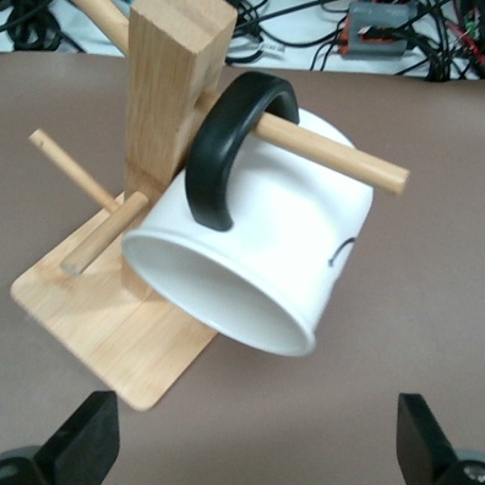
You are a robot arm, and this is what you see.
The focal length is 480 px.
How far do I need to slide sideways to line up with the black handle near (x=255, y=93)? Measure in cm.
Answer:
0.1 centimeters left.
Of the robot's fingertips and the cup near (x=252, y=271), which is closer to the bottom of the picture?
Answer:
The robot's fingertips.
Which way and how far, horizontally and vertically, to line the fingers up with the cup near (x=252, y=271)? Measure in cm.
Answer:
0.3 centimeters left and 5.0 centimeters up.
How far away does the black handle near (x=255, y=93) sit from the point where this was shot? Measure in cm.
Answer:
Approx. 16.3 centimeters.
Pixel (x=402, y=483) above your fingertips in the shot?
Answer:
No.
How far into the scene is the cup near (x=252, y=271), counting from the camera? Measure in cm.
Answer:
Approx. 17.4 centimeters.
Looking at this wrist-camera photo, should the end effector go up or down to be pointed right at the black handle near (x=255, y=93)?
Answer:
Up.
